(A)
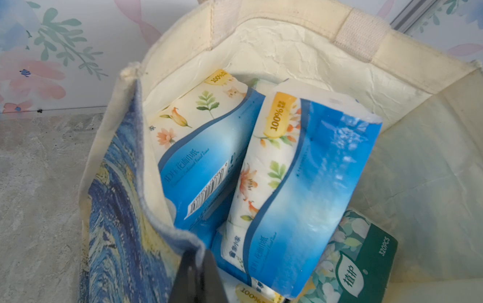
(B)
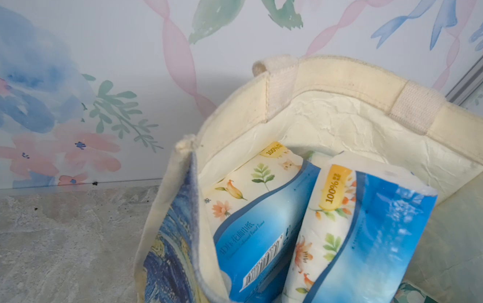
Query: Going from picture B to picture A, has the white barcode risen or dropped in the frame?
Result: risen
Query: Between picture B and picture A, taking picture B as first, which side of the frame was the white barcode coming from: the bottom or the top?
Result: the bottom
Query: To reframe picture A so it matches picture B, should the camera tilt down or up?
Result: up
